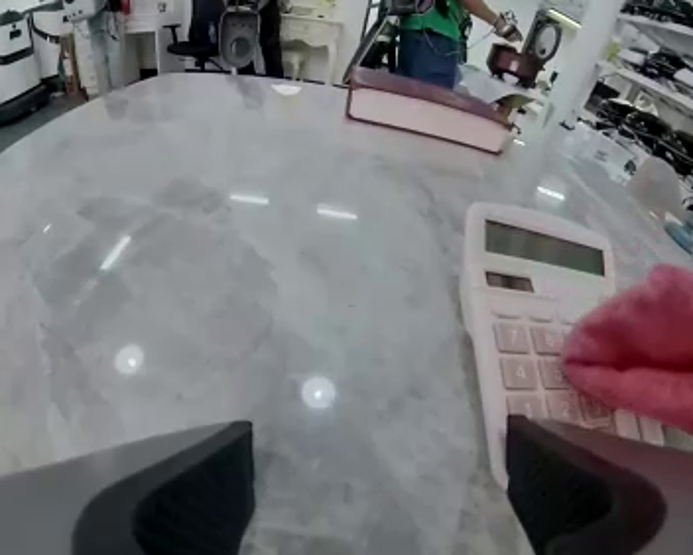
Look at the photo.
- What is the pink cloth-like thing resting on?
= The calculator
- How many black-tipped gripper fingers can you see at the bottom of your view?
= Two
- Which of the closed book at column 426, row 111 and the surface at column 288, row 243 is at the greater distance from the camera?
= closed book at column 426, row 111
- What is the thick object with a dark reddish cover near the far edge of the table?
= It looks like a thick closed book lying flat.
